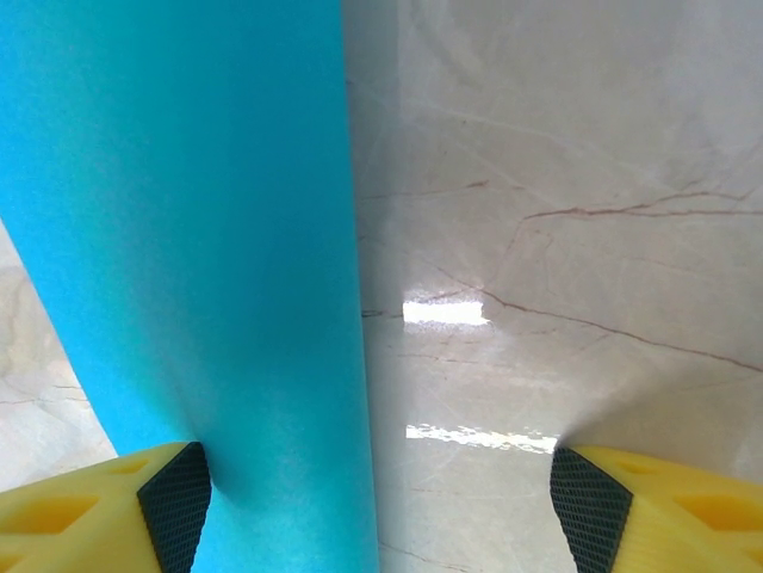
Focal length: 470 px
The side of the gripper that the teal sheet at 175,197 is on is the left.
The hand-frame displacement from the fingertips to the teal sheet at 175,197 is 3.4 cm left, 5.2 cm up and 0.7 cm forward.
